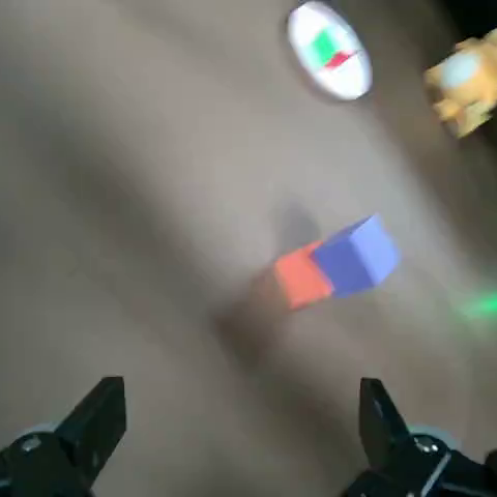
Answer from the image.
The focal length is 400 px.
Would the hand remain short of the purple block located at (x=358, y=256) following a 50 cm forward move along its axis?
No.
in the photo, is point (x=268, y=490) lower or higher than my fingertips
In the photo, point (x=268, y=490) appears lower than the fingertips.
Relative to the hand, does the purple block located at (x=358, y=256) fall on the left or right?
From what I can see, right.
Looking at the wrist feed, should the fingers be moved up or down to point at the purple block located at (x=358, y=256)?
The answer is up.
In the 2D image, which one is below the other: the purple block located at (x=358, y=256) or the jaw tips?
In the 2D image, the jaw tips are below the purple block located at (x=358, y=256).
